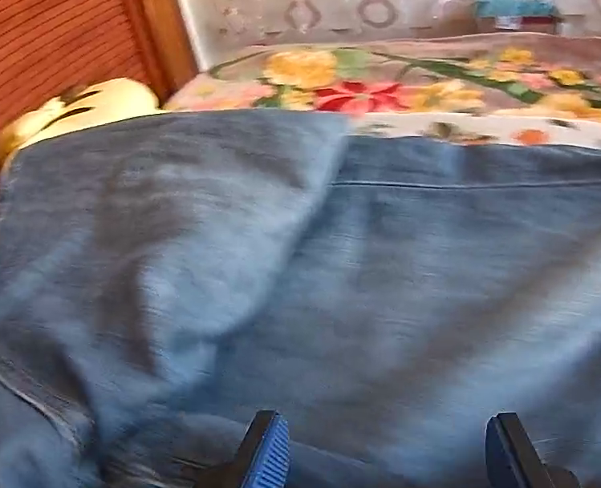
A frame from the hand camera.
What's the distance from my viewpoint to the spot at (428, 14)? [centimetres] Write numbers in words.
One hundred seventy-five centimetres.
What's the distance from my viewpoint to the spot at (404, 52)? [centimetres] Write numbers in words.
One hundred nineteen centimetres.
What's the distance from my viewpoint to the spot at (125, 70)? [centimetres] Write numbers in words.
One hundred nineteen centimetres.
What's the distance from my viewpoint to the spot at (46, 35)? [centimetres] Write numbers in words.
Ninety-five centimetres.
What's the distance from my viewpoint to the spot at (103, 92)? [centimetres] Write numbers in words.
Ninety-seven centimetres.
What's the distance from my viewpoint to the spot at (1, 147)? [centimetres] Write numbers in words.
Eighty-three centimetres.
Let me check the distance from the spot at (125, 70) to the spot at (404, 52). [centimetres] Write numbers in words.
Seventy-two centimetres.
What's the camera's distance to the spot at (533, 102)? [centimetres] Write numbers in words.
Eighty-seven centimetres.
